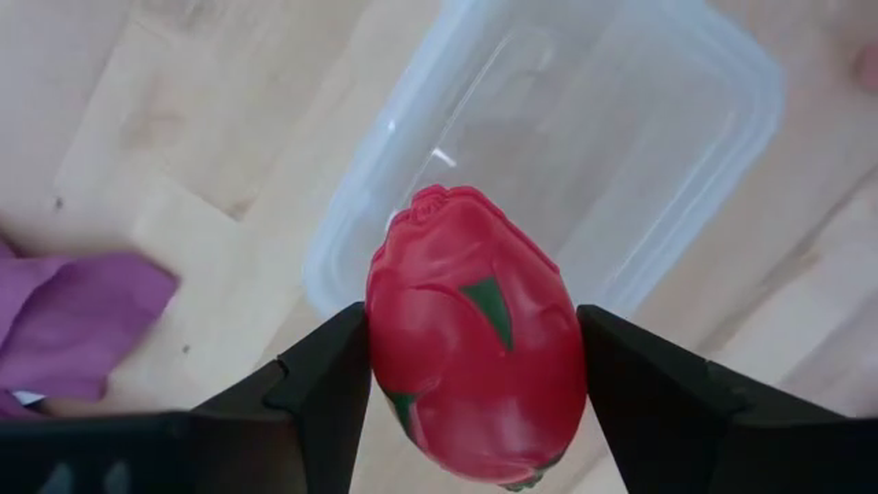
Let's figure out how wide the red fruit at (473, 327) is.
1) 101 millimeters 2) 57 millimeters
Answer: 2
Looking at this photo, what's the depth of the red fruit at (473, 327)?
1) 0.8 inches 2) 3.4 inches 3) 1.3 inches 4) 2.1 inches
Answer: 2
